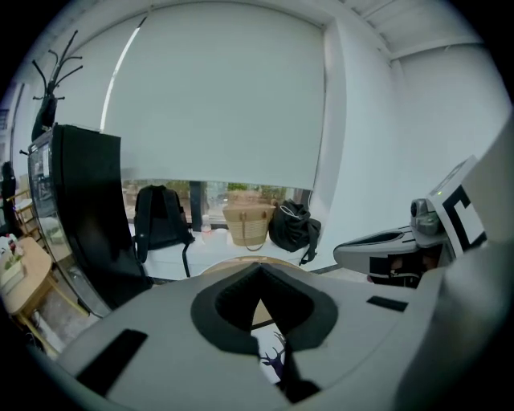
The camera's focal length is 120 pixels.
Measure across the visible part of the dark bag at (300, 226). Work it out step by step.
Real span ~ 27.5 cm
Opposite edges: (282, 248), (310, 215)
Span in the image = sqrt((310 - 282)**2 + (248 - 215)**2) = 43 px
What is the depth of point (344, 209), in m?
0.786
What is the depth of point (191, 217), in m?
0.788
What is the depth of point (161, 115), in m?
0.510
